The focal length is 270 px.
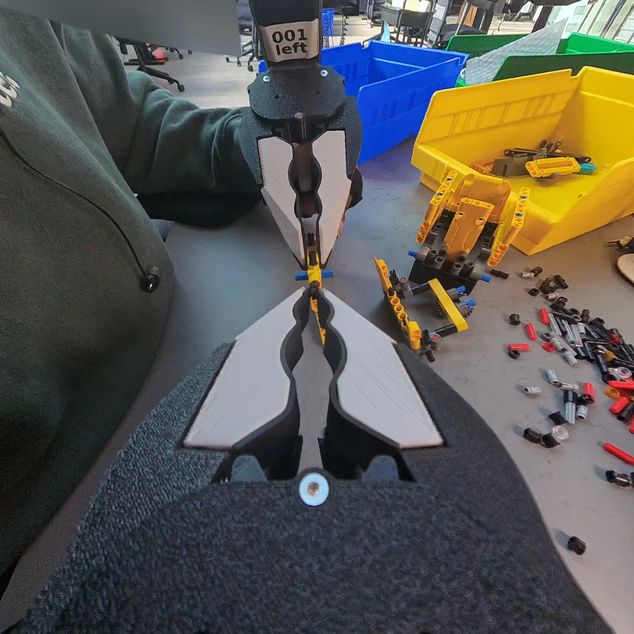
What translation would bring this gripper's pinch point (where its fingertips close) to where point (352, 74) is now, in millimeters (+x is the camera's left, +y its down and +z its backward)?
(-71, -478, -387)

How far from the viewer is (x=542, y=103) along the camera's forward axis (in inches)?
15.44

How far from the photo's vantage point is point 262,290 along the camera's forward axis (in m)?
0.263

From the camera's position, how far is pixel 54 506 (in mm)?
153

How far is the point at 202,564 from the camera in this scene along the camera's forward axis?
4.2 centimetres

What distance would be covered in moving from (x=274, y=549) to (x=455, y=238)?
0.252 meters

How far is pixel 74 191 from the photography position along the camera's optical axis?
17.0 centimetres

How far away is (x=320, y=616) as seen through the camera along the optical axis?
0.124ft

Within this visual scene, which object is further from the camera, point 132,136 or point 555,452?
point 132,136

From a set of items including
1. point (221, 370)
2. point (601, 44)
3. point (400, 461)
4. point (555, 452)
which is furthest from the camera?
point (601, 44)

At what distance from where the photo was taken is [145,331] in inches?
8.52

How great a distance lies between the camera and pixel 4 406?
12.9 cm

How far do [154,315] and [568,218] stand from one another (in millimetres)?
381

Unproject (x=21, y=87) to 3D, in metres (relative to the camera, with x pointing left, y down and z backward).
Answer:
(0.176, -0.137, -0.159)

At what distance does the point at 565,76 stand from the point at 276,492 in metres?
0.616

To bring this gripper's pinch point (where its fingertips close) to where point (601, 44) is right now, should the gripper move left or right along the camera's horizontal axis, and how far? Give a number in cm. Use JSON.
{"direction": "right", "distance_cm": 56.9}

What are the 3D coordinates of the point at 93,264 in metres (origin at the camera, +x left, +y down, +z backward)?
(0.149, -0.035, -0.178)

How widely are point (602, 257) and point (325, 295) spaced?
1.155 ft

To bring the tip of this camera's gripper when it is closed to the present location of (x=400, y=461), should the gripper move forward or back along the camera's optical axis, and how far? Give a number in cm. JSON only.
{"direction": "back", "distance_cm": 9.1}

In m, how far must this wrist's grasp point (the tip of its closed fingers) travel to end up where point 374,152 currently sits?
0.387

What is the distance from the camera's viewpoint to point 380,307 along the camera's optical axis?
0.820 ft

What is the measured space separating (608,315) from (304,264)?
28.3 cm

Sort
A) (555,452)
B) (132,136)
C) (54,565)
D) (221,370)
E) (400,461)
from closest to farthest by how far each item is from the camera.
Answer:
(400,461)
(221,370)
(54,565)
(555,452)
(132,136)

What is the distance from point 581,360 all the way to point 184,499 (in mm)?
290

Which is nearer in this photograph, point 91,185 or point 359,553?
point 359,553

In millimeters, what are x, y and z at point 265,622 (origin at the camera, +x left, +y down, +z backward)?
(7, 43, -37)

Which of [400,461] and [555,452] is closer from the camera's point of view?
[400,461]
